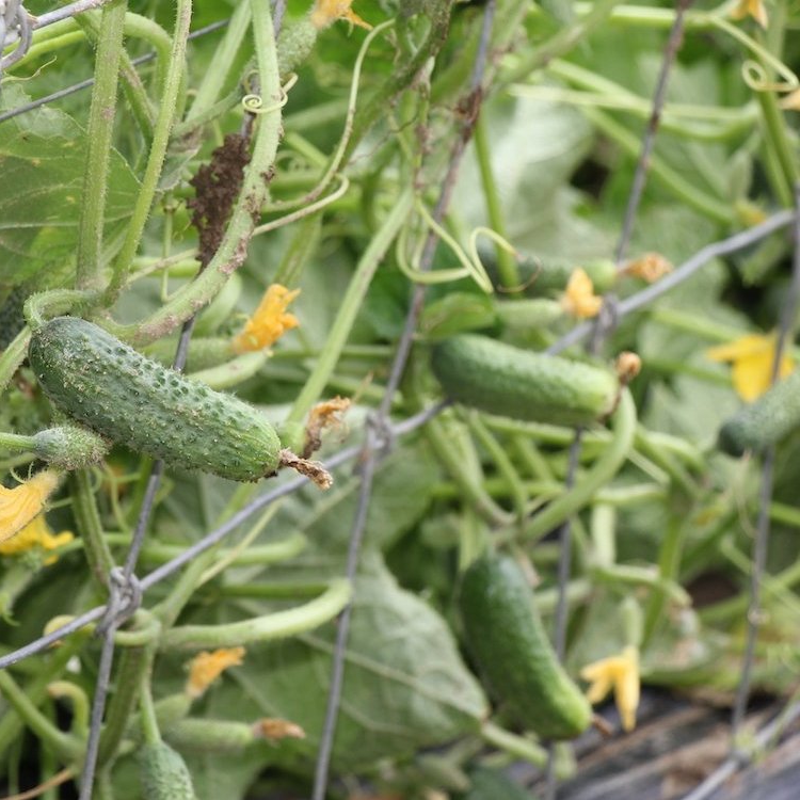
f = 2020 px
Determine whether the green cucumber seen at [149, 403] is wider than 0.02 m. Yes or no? yes
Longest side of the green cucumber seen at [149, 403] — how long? 0.096 m
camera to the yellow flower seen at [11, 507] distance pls 0.703 m
